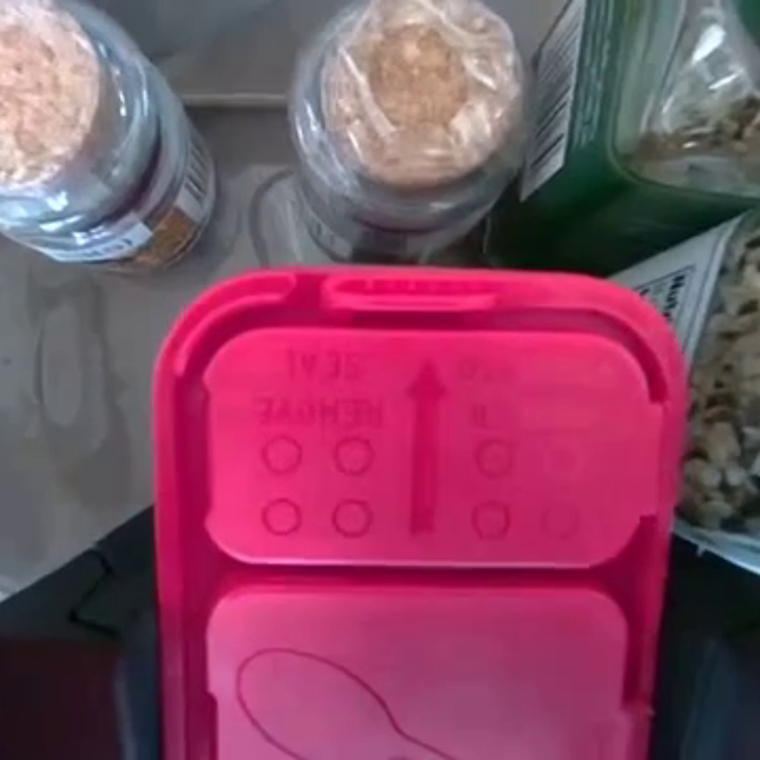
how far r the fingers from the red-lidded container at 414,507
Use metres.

Around 0.046 m.

